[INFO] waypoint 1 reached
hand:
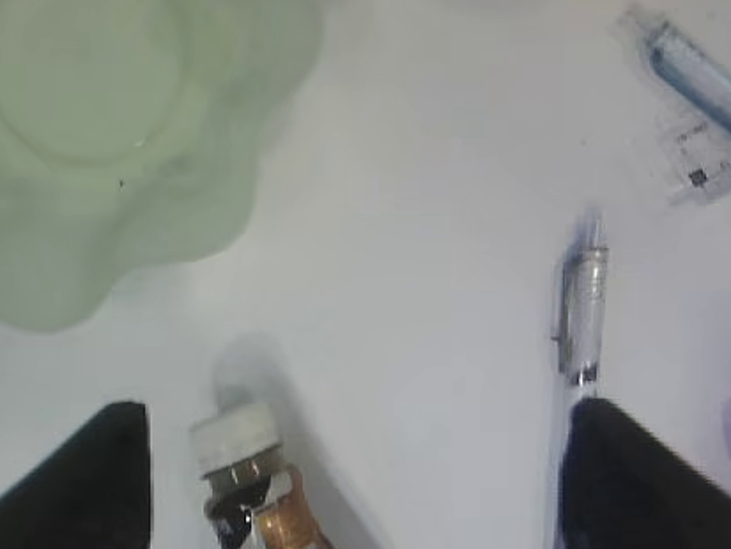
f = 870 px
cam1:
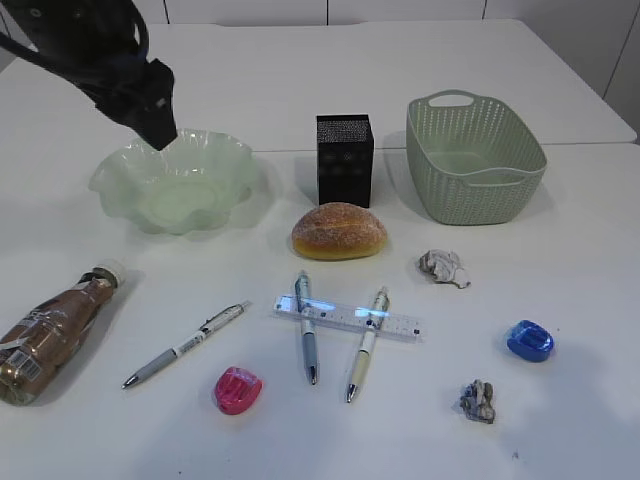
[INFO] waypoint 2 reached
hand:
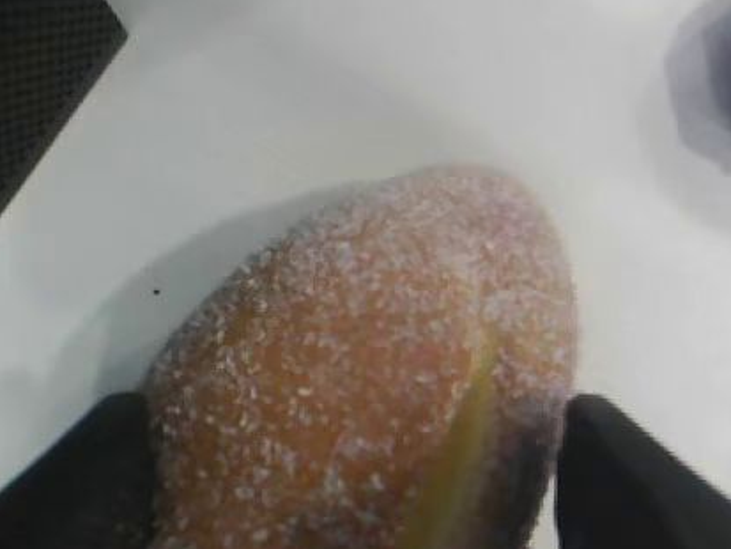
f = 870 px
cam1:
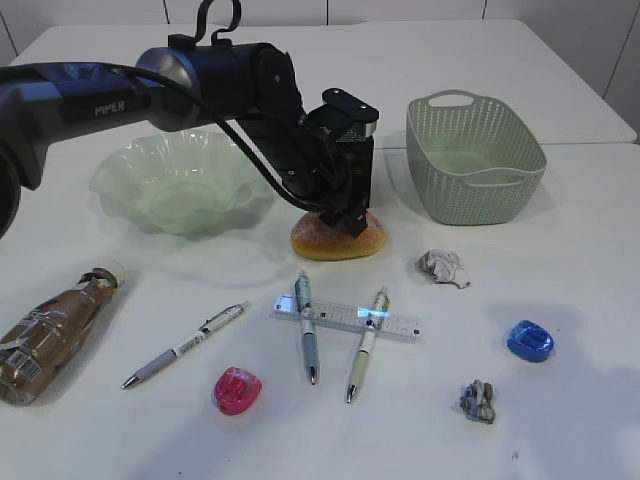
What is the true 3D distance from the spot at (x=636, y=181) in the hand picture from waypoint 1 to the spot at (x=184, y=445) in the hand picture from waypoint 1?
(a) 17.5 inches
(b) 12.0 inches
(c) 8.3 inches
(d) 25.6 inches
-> c
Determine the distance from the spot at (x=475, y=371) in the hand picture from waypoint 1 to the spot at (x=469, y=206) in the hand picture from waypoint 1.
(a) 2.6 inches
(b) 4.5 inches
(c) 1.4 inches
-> a
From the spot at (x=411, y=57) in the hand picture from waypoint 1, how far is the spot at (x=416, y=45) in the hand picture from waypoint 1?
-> 0.2 inches
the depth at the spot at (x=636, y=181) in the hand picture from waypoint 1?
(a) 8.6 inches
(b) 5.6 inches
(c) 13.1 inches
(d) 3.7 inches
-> c
